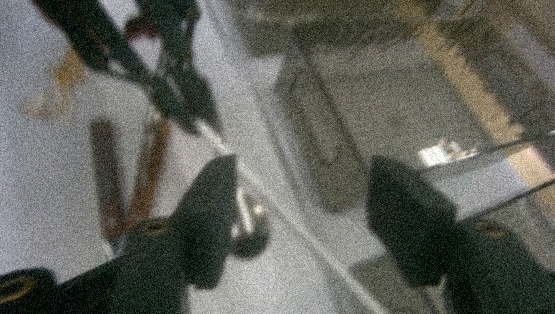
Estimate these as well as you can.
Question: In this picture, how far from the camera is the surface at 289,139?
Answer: Approximately 27.8 centimetres.

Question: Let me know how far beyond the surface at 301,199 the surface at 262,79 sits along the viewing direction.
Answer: Approximately 5.3 centimetres.

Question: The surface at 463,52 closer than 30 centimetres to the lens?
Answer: Nope.

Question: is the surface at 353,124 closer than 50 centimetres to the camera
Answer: Yep.

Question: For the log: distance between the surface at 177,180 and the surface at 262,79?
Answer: Approximately 14.2 centimetres.

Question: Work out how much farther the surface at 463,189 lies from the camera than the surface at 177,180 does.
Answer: Approximately 7.1 centimetres.

